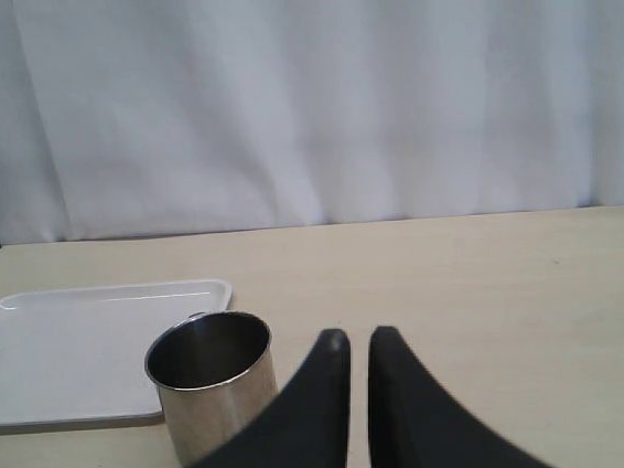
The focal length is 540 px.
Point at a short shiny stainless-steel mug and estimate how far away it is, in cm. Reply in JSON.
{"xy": [211, 364], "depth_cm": 40.9}
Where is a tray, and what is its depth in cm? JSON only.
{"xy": [68, 348], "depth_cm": 51.6}
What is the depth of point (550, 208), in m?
0.705
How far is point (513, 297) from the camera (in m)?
0.527
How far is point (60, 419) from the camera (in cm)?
42.0
